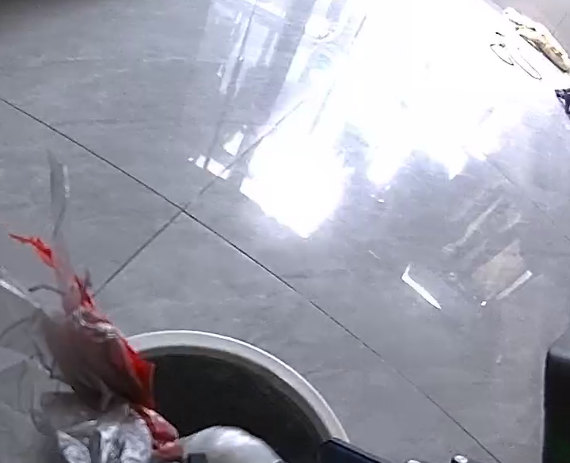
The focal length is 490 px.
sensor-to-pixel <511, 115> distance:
166.7 centimeters
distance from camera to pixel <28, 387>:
9.6 centimeters
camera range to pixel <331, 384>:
67.4 centimeters
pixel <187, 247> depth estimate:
72.0 centimeters
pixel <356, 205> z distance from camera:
93.8 centimeters
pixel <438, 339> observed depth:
82.0 centimeters
